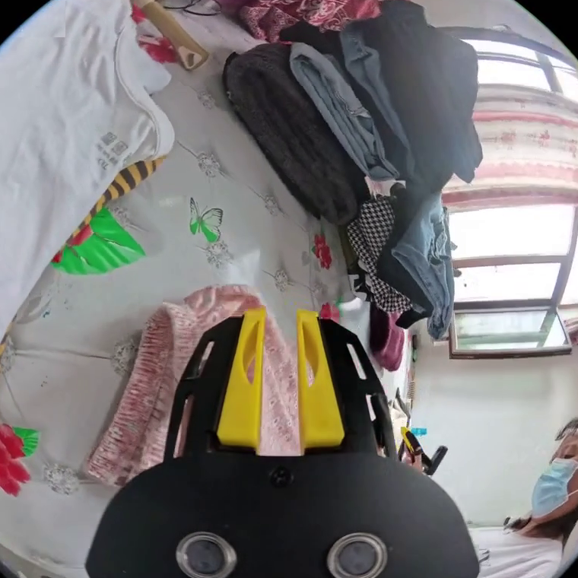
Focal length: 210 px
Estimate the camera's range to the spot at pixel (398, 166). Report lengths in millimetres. 444 mm.
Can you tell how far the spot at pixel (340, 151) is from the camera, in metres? 0.409 m.
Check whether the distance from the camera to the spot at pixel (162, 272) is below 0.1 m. No.
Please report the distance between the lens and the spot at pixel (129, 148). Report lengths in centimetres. 11.9 cm.
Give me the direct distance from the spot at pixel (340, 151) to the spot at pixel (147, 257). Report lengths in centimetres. 42.6 cm.
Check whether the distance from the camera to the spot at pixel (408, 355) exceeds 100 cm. Yes.
